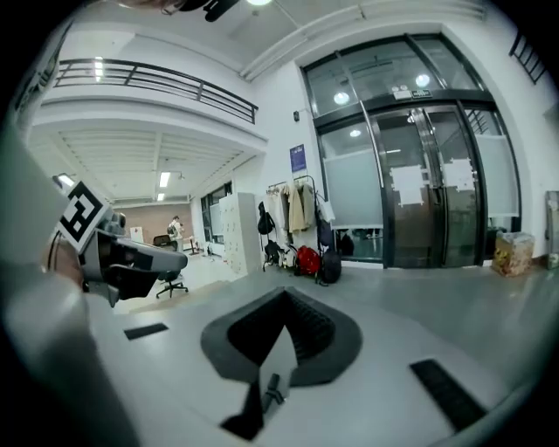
The z-distance from the camera to pixel (229, 120) is 6 feet.
Pixel (189, 183) is at a depth of 15 feet.
The real-world distance between pixel (302, 201) and pixel (322, 277) is approximately 4 feet.
In camera coordinates, pixel (285, 345) has a depth of 3 feet.
The depth of pixel (290, 261) is 7 feet.
From the viewpoint of this photo, pixel (233, 182) is 11 feet away.
The direct distance between pixel (290, 261) and pixel (285, 345) works out to 4 feet.
